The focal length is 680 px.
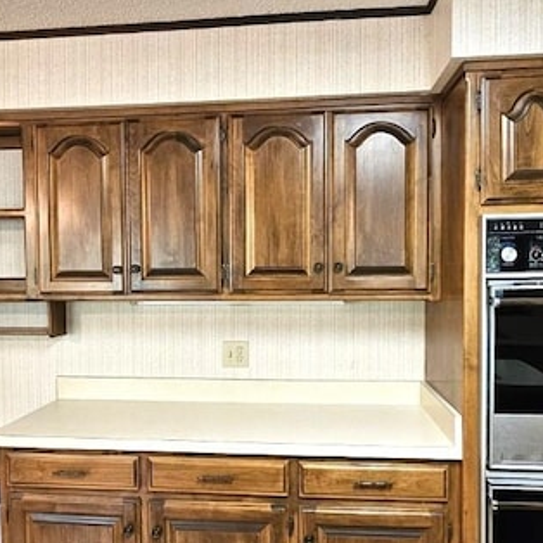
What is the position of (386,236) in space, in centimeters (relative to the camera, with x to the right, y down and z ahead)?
(42, -13, 255)

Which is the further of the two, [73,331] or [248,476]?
[73,331]

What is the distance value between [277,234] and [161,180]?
50 centimetres

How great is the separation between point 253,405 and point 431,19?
1642 mm

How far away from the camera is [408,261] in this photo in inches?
99.9

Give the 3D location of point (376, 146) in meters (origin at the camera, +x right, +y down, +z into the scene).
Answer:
(0.39, -0.46, 2.55)

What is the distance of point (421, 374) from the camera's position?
2893 mm

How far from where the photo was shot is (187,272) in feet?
8.61

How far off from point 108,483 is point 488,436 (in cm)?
130

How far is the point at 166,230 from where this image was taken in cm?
263

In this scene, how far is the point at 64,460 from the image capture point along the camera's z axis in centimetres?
237

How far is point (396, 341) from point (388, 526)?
862 millimetres

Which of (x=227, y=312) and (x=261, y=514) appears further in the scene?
(x=227, y=312)

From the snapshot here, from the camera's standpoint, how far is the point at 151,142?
261cm

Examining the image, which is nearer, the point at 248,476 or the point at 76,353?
the point at 248,476

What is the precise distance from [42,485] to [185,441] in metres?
0.56

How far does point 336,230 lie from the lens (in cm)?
255

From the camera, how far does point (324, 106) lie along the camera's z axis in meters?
2.54

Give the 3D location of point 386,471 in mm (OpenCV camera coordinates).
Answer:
(381, 667, 2258)

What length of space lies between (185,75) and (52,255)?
877mm

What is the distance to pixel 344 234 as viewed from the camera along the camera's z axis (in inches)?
101
